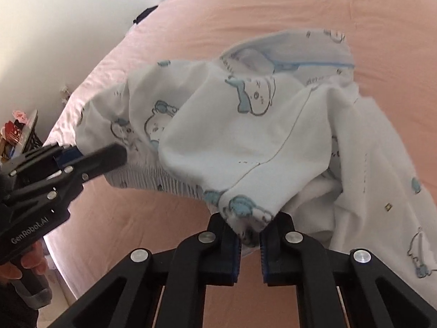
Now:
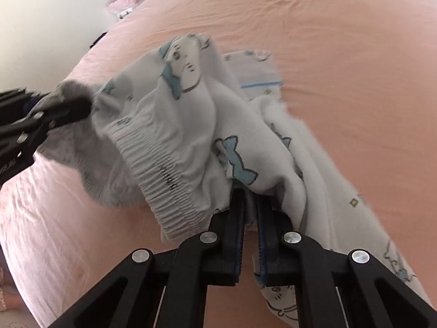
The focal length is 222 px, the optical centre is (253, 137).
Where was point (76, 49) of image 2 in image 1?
[118, 22]
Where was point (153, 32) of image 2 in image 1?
[212, 8]
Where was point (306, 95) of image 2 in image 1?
[376, 81]
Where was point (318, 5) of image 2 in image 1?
out of view
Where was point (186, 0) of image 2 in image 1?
out of view
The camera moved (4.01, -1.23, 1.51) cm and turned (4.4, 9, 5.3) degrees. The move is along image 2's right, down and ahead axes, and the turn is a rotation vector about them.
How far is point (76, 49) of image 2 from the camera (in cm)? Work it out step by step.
In image 1: (118, 22)
Lens distortion: too large to triangulate
Estimated depth ≈ 131.8 cm
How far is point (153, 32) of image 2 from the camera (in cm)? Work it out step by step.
In image 1: (212, 8)
Lens distortion: too large to triangulate
Estimated depth ≈ 44.1 cm
